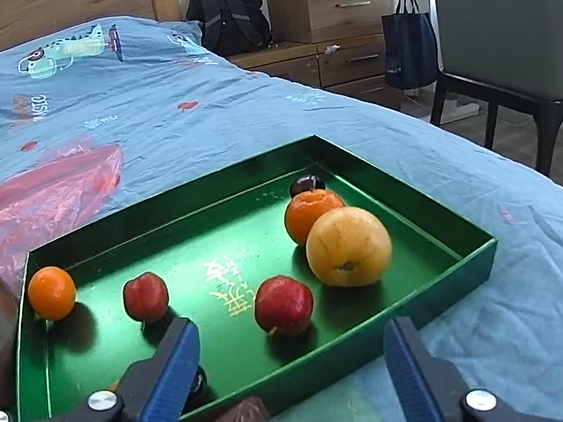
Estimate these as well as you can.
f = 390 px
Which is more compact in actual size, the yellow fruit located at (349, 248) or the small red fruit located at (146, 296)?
the small red fruit

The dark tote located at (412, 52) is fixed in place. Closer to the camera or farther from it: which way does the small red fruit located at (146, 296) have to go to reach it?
farther

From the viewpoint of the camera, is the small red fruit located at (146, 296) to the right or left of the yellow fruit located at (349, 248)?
left

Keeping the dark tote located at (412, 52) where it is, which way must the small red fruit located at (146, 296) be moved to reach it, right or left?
right

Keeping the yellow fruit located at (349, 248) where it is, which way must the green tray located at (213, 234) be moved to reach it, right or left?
right

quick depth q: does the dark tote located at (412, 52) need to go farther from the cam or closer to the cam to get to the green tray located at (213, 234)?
closer

